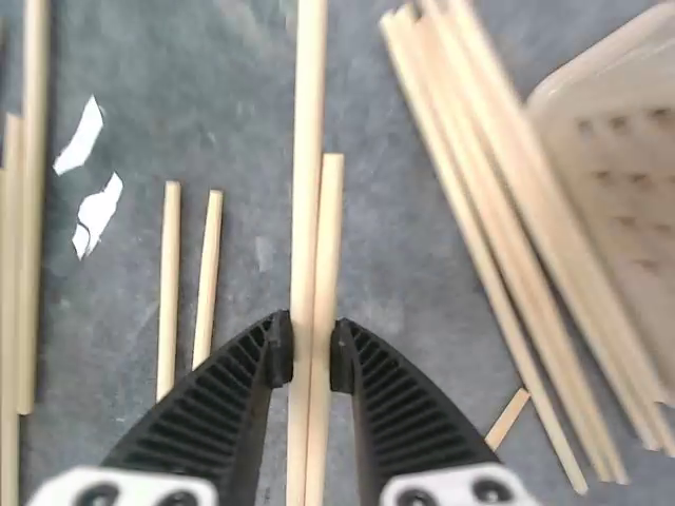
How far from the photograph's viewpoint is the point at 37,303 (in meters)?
0.17

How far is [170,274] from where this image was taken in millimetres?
172

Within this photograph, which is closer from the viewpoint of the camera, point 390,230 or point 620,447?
point 390,230

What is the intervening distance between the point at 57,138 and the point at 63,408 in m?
0.10

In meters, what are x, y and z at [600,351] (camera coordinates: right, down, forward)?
(0.106, 0.041, 0.190)

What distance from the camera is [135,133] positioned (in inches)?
6.48

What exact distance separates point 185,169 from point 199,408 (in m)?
0.10

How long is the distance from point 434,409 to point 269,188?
102 millimetres

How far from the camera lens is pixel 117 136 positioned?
16.5 centimetres

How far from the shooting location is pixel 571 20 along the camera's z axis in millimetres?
165

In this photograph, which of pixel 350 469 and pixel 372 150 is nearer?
pixel 372 150

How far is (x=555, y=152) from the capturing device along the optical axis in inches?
6.55

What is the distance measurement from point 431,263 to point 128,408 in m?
0.13

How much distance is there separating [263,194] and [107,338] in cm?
7.9

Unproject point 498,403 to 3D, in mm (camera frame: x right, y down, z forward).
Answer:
(67, 62, 192)

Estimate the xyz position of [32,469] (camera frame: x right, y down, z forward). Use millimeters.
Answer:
(-116, 86, 185)

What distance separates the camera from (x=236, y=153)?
16.8 centimetres

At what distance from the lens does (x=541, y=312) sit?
0.18m

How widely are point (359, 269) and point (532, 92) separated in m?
0.09

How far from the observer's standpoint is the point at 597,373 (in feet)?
0.64
